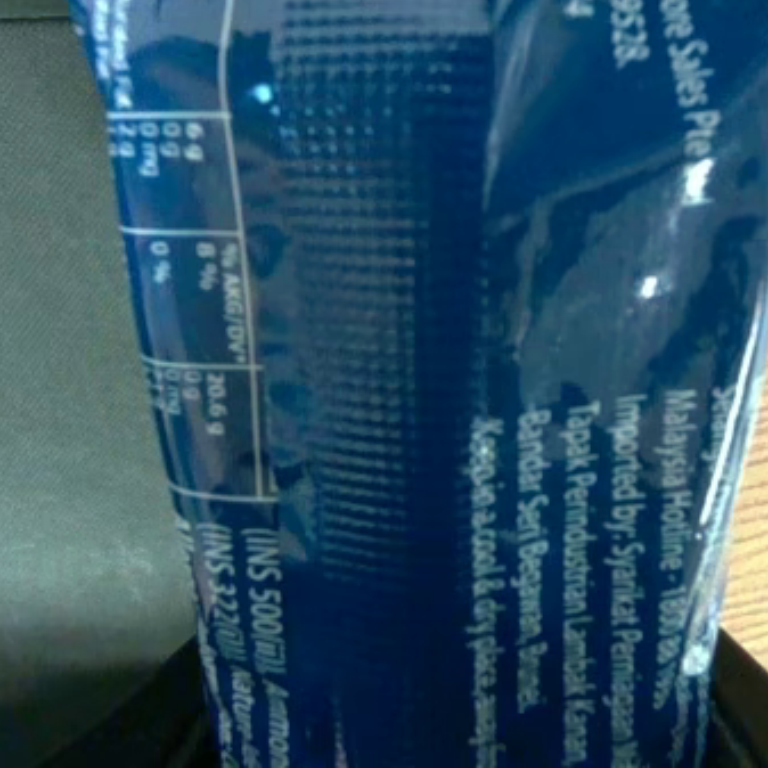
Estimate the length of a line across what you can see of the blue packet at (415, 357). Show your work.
True size ≈ 4.7 cm
Endpoints: (142, 357), (764, 357)
Size in pixels = 764 − 142 = 622 px
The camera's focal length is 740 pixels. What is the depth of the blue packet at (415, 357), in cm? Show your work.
Depth = focal length × true size / size in pixels = 740 × 4.7 / 622 = 5.6 cm
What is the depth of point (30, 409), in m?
0.155
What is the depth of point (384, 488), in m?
0.054
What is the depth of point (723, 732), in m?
0.062
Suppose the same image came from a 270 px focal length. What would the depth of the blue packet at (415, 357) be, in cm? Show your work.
Depth = focal length × true size / size in pixels = 270 × 4.7 / 622 = 2.0 cm
